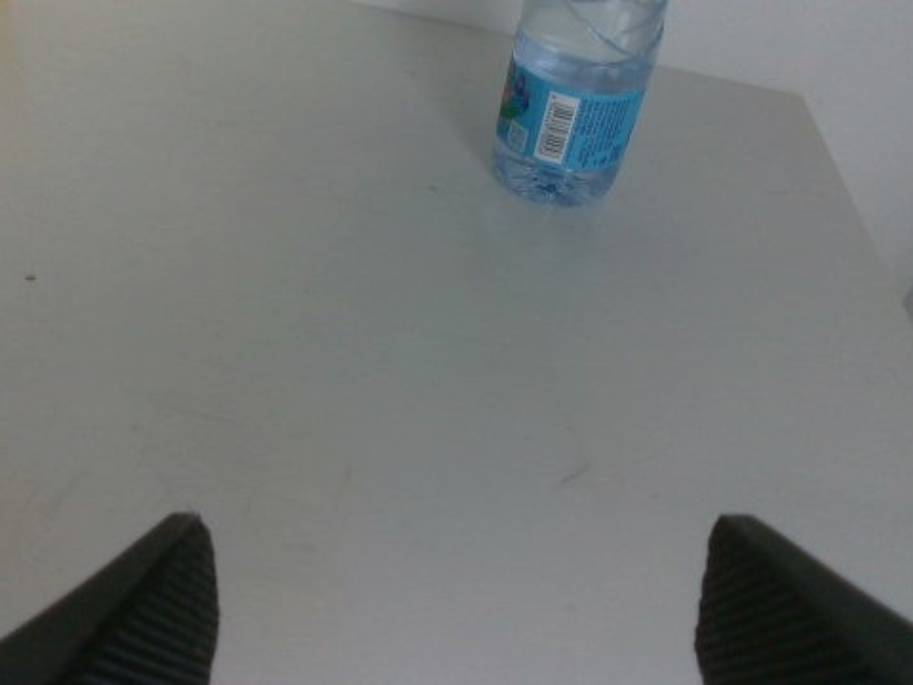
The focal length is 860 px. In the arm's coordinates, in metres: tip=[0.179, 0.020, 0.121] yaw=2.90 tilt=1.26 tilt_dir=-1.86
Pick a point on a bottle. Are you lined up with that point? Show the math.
Bottle: at (584, 48)
Where the gripper would land if lowered vertically: below the picture
Offset right in the picture: about 0.069 m
Offset up in the picture: about 0.302 m
Picture right, in the arm's axes = (cos(yaw), sin(yaw)) = (cos(2.90), sin(2.90)) = (-0.971, 0.239)
Picture up, in the arm's axes = (-sin(yaw), cos(yaw)) = (-0.239, -0.971)
Move = offset right * picture right + offset up * picture up = 0.069 * (-0.971, 0.239) + 0.302 * (-0.239, -0.971) = (-0.139, -0.277) m
Goal = tip + move = (0.179, 0.020) + (-0.139, -0.277) = (0.040, -0.257) m
Length of the move = sqrt((-0.139)^2 + (-0.277)^2) = 0.310 m
Lined up (within 0.02 m)? 0.310 >= 0.02, so no
